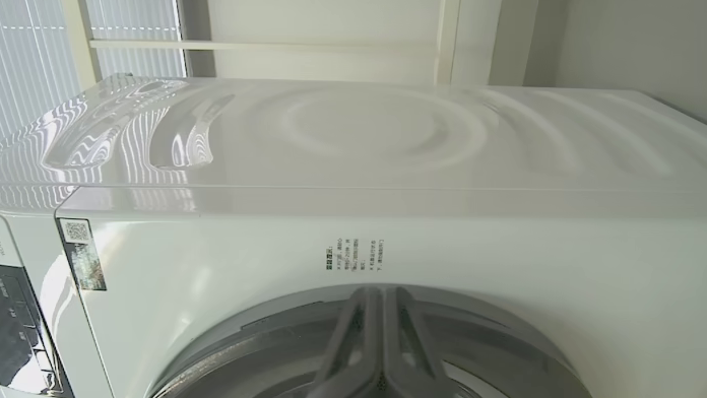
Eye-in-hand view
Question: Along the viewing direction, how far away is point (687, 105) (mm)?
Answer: About 678 millimetres

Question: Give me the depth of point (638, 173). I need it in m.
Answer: About 0.469 metres

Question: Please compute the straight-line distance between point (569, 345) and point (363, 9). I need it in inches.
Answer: About 36.6 inches

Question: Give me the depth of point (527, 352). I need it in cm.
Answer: About 39.2 centimetres

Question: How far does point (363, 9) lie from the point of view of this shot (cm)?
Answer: About 115.4 centimetres

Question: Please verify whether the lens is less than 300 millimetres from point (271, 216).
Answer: No

